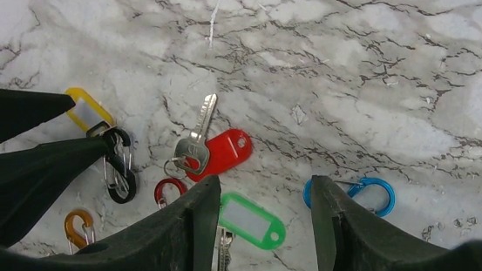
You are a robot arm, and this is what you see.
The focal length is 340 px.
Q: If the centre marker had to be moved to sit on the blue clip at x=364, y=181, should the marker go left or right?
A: Right.
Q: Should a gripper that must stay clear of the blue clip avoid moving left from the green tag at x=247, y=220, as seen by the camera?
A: No.
